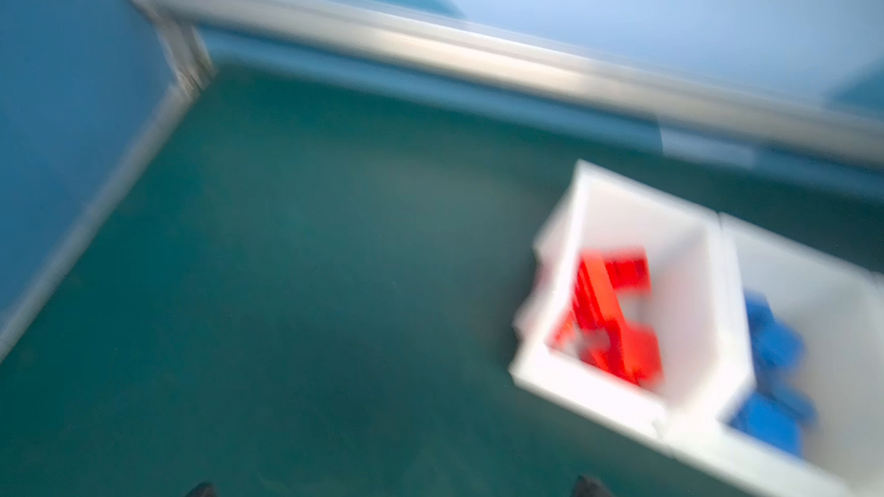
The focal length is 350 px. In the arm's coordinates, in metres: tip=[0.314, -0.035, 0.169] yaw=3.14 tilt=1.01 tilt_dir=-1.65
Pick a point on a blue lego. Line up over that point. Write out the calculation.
Blue lego: pixel (761, 420)
Where the gripper would land: (366, 487)
Error right in the picture ≈ 0.277 m
Error up in the picture ≈ 0.037 m
Picture right, in the arm's axes = (cos(yaw), sin(yaw)) = (cos(3.14), sin(3.14)) = (-1.000, 0.002)
Picture up, in the arm's axes = (-sin(yaw), cos(yaw)) = (-0.002, -1.000)
Move = error right · picture right + error up · picture up = 0.277 · (-1.000, 0.002) + 0.037 · (-0.002, -1.000) = (-0.277, -0.036) m
Target = tip + move = (0.314, -0.035) + (-0.277, -0.036) = (0.037, -0.071) m
Length of the move = √((-0.277)² + (-0.036)²) = 0.279 m
Lined up before the move (within 0.02 m)? 0.279 ≥ 0.02, so no
